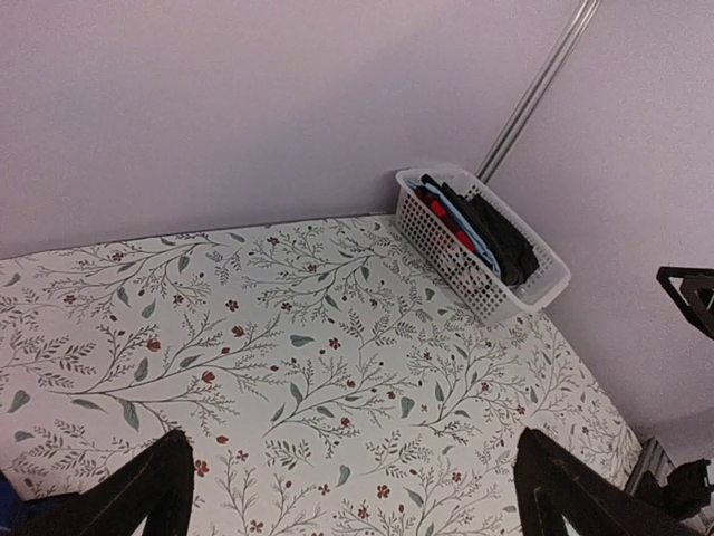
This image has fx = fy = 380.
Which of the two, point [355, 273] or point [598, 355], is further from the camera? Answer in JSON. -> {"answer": "point [598, 355]"}
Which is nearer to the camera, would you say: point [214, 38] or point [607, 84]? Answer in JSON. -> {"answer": "point [214, 38]"}
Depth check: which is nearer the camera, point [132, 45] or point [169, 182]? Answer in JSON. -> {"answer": "point [132, 45]"}
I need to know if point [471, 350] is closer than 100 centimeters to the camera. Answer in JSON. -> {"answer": true}
